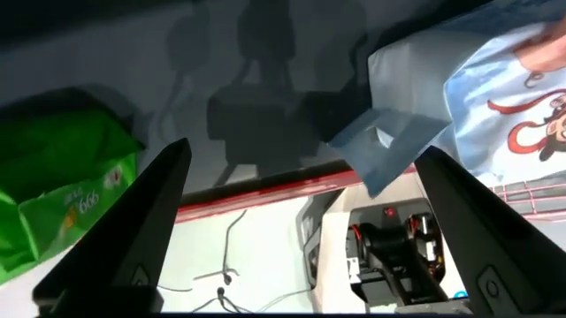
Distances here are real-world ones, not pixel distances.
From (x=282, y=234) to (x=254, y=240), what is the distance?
12.0 centimetres

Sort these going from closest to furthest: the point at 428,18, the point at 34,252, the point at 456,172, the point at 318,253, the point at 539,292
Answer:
the point at 539,292, the point at 456,172, the point at 34,252, the point at 428,18, the point at 318,253

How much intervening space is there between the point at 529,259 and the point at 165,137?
0.213 meters

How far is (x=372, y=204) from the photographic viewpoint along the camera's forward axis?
94.3 cm

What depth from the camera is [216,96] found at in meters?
0.216

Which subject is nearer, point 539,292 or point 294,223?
point 539,292

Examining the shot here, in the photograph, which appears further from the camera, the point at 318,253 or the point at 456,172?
the point at 318,253

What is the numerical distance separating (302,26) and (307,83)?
0.131 ft

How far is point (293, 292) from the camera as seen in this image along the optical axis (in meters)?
1.287

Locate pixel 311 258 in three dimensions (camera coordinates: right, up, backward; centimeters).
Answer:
(11.1, -35.0, -107.1)

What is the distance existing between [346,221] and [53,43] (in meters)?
0.881

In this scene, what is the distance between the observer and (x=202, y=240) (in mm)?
1209

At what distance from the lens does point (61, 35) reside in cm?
21.4

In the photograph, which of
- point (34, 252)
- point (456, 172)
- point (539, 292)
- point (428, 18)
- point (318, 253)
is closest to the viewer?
point (539, 292)

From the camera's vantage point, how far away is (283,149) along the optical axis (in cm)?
22.2

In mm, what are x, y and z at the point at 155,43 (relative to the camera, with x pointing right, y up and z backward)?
(-92, 88, -213)

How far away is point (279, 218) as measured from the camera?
1.206 meters

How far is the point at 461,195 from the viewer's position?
9.3 cm

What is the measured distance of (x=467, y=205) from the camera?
3.53 inches

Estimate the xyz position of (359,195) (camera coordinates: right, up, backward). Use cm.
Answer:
(25.2, -10.5, -94.3)

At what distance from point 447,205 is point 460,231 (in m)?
0.010

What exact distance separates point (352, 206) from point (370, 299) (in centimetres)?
39.7

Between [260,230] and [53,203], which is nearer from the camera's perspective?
[53,203]
